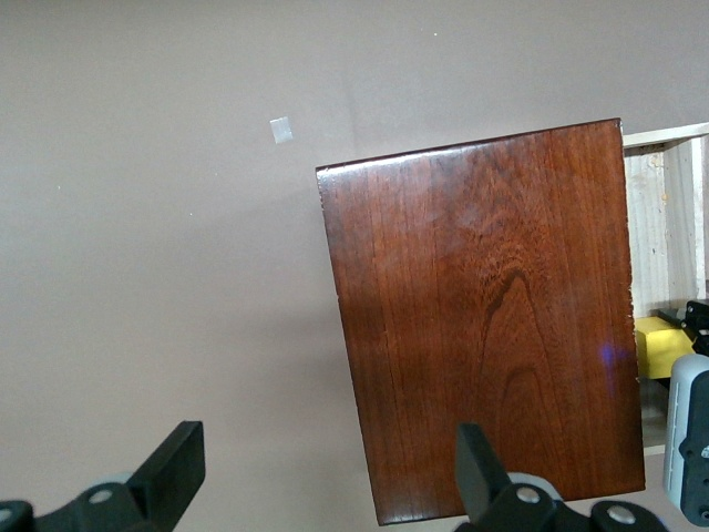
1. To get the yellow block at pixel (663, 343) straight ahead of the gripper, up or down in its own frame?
Down.
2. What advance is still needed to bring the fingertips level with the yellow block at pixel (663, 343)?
25.1cm.
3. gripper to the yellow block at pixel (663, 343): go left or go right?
Right.
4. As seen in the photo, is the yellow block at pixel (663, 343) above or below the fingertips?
Above.
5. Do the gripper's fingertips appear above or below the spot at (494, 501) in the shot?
Above.
